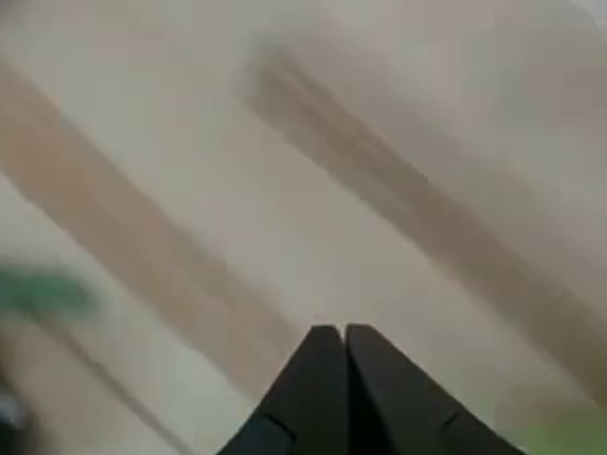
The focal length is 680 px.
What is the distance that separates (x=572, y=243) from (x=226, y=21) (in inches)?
5.35

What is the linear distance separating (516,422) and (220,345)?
112 mm

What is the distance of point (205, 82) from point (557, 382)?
0.159 metres

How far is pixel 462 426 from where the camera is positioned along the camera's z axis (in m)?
0.072

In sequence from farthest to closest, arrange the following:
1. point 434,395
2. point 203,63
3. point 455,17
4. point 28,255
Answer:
point 28,255, point 203,63, point 455,17, point 434,395

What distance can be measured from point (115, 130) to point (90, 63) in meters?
0.026

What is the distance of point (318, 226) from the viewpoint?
243 millimetres

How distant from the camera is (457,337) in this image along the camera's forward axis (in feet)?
0.781

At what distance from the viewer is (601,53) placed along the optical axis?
0.671ft

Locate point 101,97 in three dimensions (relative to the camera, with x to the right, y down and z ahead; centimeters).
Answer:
(-7.7, -4.9, 25.4)

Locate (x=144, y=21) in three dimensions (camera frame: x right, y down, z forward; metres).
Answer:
(-0.057, -0.074, 0.242)

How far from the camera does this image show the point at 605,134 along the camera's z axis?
21.0cm

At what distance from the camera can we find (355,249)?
24.0cm

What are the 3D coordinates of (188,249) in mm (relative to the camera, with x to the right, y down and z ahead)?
(-44, 8, 259)

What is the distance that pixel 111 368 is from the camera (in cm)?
28.3

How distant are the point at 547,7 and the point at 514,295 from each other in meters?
0.091

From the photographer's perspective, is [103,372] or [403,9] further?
[103,372]

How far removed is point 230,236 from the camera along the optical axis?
0.253 m

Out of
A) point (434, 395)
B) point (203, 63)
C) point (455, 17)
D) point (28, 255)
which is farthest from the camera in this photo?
point (28, 255)

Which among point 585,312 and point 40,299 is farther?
point 40,299

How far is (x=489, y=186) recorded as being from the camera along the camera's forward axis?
223mm

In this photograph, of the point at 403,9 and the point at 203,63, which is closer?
the point at 403,9

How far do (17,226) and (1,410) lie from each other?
0.085 meters
